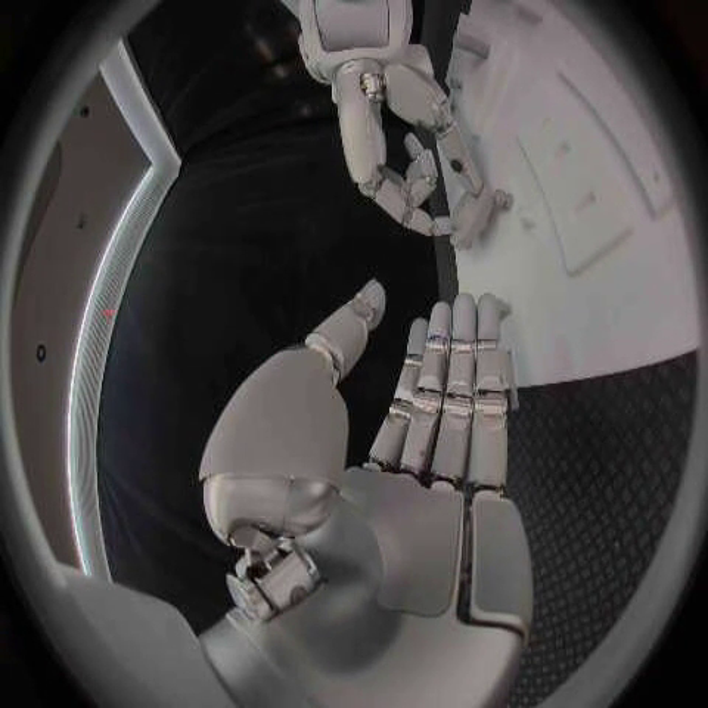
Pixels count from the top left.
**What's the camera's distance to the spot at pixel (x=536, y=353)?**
Around 11.5 cm.

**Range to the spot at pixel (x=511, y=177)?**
Approximately 12.1 cm.

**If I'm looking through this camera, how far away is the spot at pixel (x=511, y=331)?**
14.6 cm from the camera.

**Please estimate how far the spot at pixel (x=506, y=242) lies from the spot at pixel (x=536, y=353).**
roughly 8.7 cm

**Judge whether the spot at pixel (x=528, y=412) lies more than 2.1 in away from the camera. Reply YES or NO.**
YES.

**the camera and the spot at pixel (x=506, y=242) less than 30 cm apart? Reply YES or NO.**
YES.

